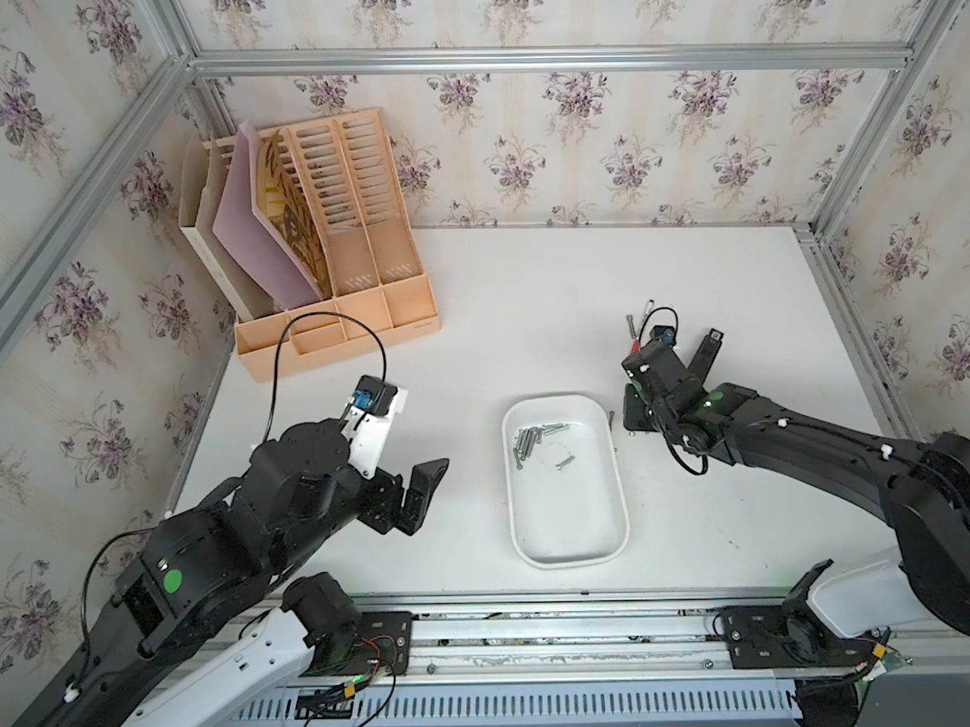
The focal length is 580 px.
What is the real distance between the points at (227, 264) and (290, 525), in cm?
52.7
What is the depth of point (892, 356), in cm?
106.8
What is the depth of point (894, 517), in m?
0.450
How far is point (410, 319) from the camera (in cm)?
103.0
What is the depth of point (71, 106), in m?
0.750
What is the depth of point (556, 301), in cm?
110.5
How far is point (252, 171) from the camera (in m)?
0.893
